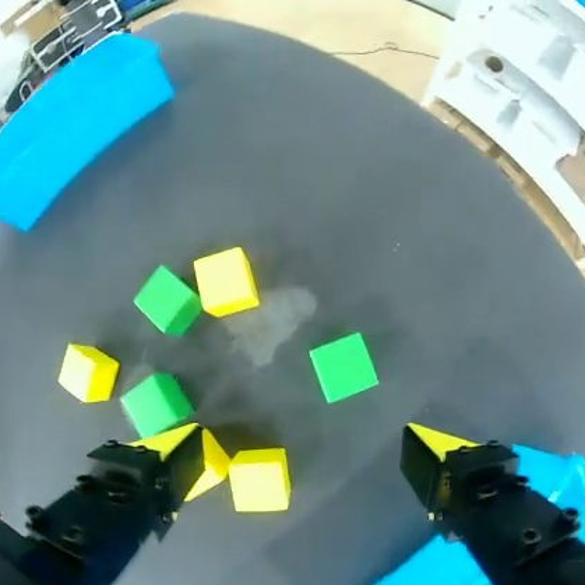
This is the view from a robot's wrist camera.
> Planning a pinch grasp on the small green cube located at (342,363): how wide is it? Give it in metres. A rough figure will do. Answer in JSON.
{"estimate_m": 0.03}
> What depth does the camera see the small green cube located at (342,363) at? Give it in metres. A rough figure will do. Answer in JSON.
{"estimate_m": 0.15}
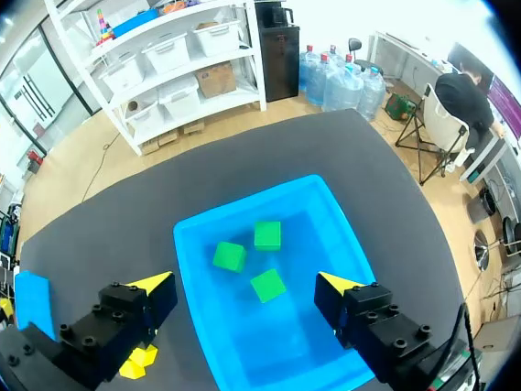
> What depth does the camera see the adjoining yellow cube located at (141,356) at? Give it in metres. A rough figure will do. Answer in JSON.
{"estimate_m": 0.16}
